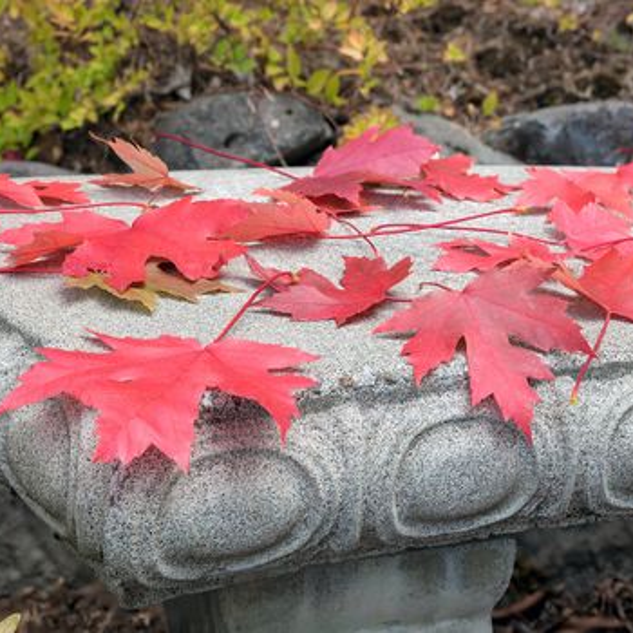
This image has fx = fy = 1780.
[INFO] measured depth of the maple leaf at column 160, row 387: 66.7 centimeters.
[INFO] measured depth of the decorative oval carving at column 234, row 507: 68.0 centimeters.
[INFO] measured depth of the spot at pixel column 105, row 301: 77.3 centimeters.
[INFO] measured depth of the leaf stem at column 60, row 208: 90.4 centimeters.
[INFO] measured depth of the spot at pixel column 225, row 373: 67.9 centimeters.
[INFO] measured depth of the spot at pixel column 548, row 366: 73.0 centimeters.
